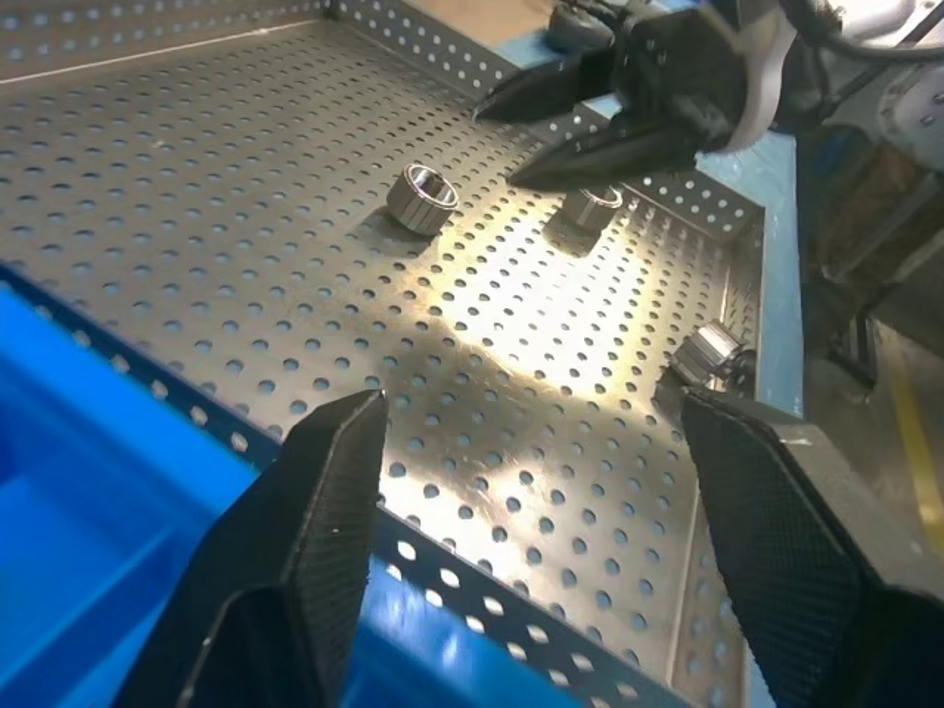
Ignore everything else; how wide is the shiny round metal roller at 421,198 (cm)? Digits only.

3.4

